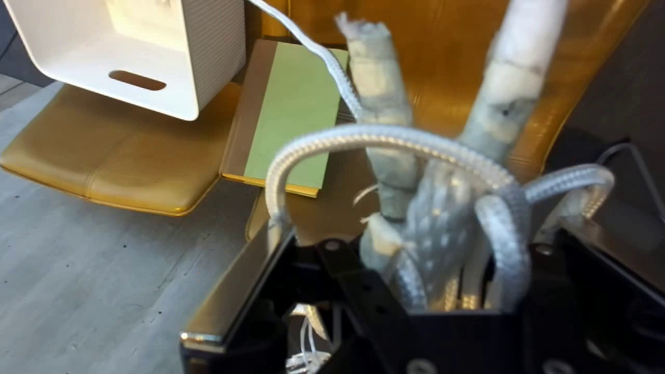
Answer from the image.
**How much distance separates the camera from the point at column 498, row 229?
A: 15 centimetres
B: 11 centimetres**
B: 11 centimetres

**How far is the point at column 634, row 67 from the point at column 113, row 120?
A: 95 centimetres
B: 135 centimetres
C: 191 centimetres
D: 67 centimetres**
B: 135 centimetres

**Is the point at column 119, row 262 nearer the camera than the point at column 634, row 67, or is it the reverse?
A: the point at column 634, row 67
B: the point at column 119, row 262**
B: the point at column 119, row 262

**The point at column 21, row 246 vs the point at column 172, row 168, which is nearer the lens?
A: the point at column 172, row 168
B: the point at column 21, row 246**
A: the point at column 172, row 168

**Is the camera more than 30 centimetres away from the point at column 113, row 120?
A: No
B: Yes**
B: Yes

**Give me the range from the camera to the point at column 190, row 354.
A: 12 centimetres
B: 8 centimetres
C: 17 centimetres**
B: 8 centimetres

